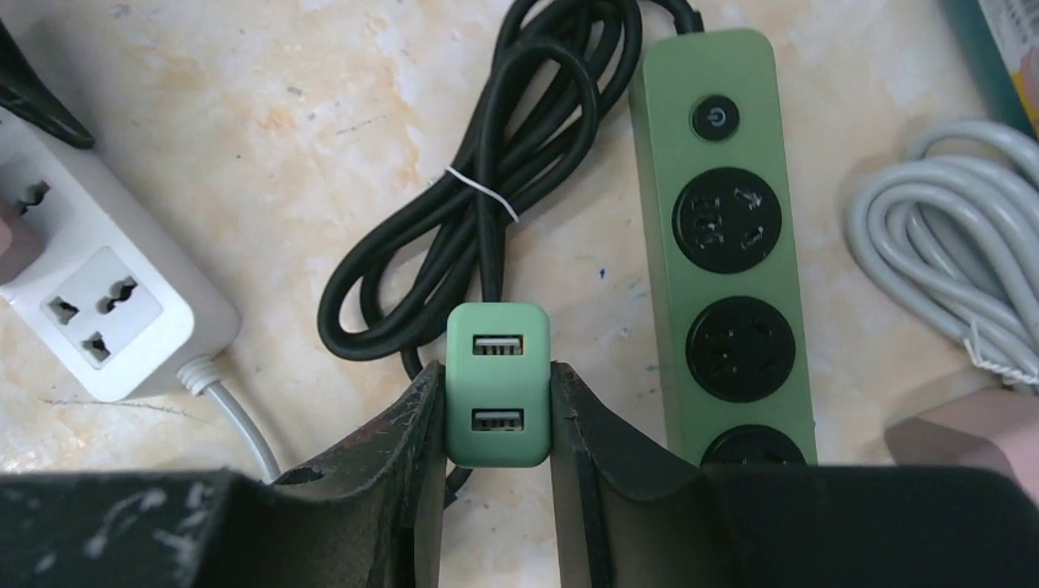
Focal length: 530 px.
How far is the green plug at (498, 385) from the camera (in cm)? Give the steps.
Real size ≈ 3.9 cm
Edge pixels: (498, 303), (498, 467)
Apparent size = 467 − 303 = 164 px
Distance = focal length × real size ÷ apparent size = 530 × 3.9 ÷ 164 = 12.6 cm
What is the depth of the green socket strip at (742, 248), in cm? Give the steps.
Real size ≈ 4.9 cm
Edge pixels: (649, 259), (794, 243)
Apparent size = √((794 − 649)² + (259 − 243)²) = 146 px
Distance = focal length × real size ÷ apparent size = 530 × 4.9 ÷ 146 = 17.8 cm
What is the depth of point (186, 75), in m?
0.224
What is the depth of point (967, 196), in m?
0.175
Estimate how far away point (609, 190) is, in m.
0.213
